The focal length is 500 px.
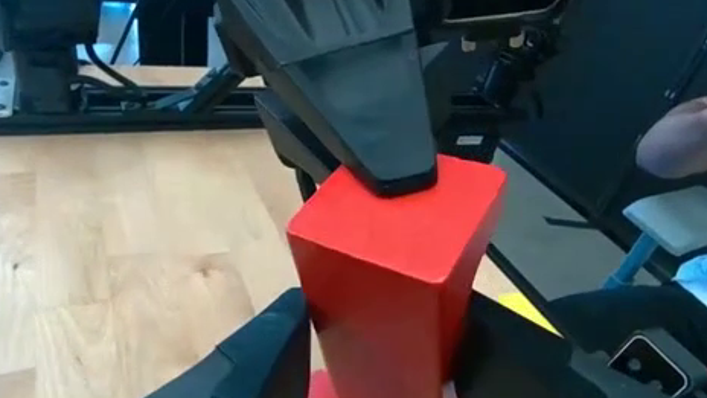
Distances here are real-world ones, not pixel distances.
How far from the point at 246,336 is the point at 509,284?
15.50 inches

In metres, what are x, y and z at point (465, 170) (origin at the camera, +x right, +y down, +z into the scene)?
(0.020, -0.005, 0.092)

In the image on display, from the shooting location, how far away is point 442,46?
149mm

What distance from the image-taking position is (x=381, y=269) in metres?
0.078

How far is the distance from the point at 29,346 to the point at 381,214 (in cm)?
29.8

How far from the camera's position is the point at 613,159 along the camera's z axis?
2.055 metres

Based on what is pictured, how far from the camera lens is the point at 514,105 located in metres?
0.798

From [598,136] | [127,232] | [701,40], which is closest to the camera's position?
[127,232]

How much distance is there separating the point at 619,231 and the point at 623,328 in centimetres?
149.6

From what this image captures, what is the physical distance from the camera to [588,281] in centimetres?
185.1

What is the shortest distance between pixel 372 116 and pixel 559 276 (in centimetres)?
192.8

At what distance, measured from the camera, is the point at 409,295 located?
0.260 ft

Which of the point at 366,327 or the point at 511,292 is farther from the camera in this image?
the point at 511,292

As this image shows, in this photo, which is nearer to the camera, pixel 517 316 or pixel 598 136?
pixel 517 316

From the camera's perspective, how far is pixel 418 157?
0.296 feet

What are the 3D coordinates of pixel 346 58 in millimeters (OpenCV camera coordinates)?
(-2, -29, 105)

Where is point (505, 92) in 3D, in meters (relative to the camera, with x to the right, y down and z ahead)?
(0.228, -0.160, 0.766)

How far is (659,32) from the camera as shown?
6.144ft

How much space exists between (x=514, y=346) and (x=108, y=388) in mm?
276

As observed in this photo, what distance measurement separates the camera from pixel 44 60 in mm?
457

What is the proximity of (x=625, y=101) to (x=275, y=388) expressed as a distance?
224.5cm

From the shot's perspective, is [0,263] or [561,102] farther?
[561,102]

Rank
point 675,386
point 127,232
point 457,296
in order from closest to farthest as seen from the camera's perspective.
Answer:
point 457,296 < point 675,386 < point 127,232
